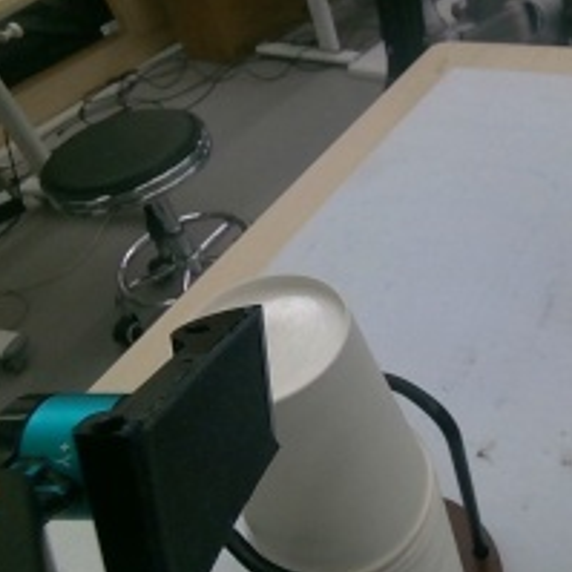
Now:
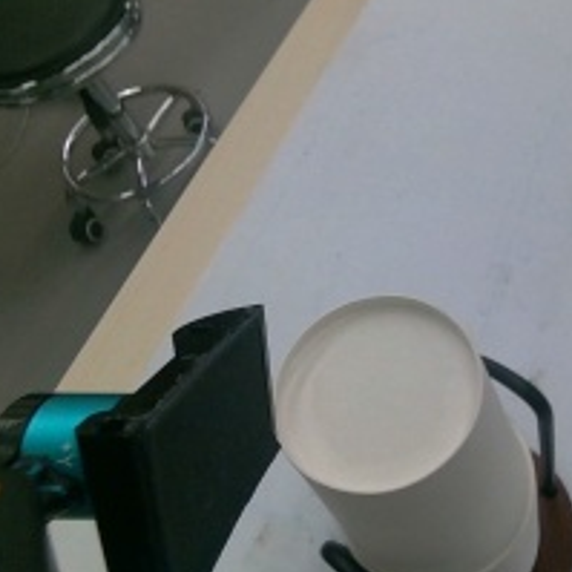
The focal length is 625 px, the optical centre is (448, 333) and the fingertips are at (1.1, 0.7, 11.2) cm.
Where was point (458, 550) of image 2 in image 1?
[351, 539]
